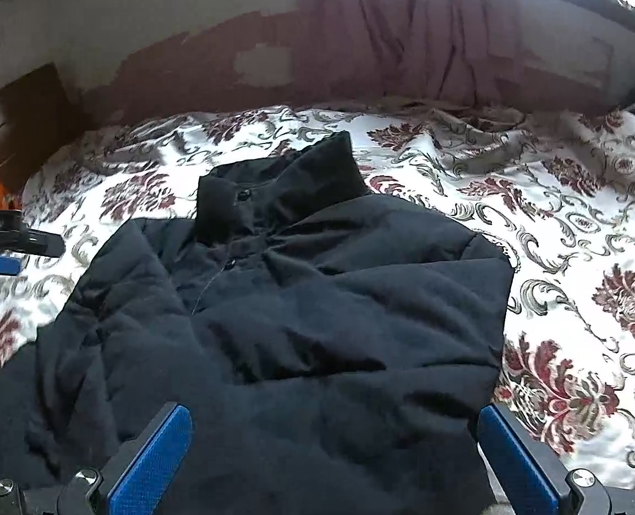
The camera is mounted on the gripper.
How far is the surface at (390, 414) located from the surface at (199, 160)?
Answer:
Just about 70.8 centimetres.
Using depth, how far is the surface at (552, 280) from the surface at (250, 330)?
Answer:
I get 39.4 centimetres.
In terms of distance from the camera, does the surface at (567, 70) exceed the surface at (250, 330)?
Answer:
Yes.
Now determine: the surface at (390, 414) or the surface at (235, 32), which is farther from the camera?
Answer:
It's the surface at (235, 32).
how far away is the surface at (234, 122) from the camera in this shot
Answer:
It's 78.0 centimetres away.
